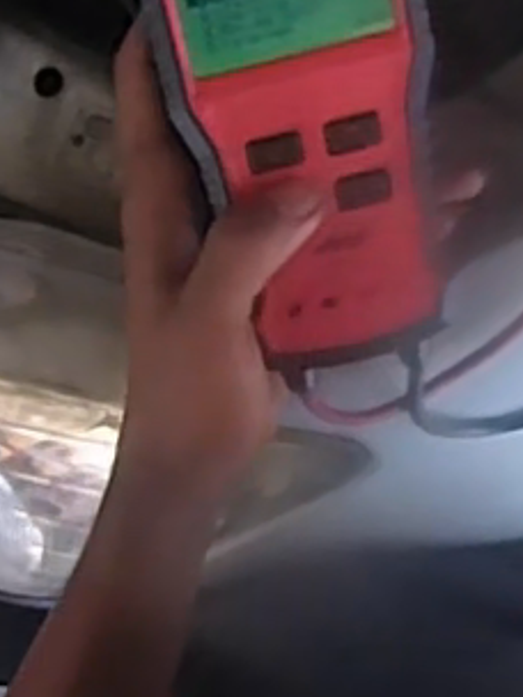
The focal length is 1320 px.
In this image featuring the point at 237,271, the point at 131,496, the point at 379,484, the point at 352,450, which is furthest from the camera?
the point at 379,484

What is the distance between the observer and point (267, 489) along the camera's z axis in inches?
21.33

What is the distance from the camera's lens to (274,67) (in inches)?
16.25

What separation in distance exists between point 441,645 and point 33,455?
0.631 ft

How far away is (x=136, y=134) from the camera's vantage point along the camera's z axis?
0.430 metres

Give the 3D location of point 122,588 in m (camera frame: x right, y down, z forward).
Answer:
(-0.048, 0.082, 0.447)

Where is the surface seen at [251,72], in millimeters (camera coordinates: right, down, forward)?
(-3, -81, 413)

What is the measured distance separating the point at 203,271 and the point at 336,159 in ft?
0.182

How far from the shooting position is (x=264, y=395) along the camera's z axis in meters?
0.437

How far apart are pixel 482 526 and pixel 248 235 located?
0.916 ft

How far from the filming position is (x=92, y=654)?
446 mm

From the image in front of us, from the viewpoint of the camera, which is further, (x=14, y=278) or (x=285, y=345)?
(x=14, y=278)

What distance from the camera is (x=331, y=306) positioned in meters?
0.433

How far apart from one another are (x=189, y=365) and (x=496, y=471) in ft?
0.847

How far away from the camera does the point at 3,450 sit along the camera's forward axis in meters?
0.576

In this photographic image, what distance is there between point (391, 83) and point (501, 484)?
10.53 inches

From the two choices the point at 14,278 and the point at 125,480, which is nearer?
the point at 125,480

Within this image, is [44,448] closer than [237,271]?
No

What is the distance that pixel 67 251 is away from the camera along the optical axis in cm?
55.1

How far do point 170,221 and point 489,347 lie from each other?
0.121 metres

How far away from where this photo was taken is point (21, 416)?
0.538m

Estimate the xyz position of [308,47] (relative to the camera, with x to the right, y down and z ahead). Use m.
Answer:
(0.014, -0.088, 0.412)

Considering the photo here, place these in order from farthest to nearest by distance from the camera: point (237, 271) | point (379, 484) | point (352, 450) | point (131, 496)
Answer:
1. point (379, 484)
2. point (352, 450)
3. point (131, 496)
4. point (237, 271)
